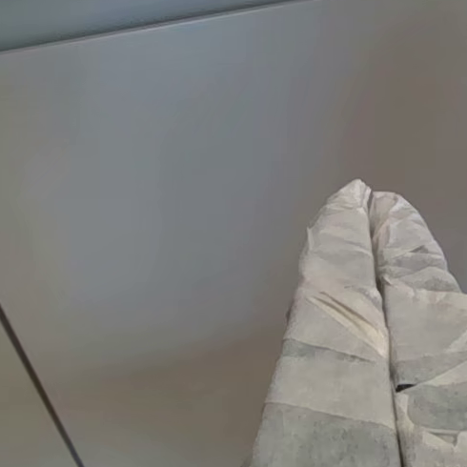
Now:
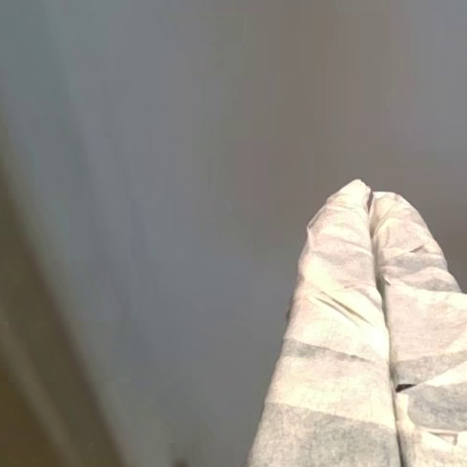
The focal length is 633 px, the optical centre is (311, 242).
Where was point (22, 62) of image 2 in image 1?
out of view
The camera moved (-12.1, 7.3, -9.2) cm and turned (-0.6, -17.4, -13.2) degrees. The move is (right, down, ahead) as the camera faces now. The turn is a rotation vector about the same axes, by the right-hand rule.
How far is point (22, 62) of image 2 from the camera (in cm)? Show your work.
In image 1: out of view, so can't triangulate
Depth by eye ≈ 56.3 cm
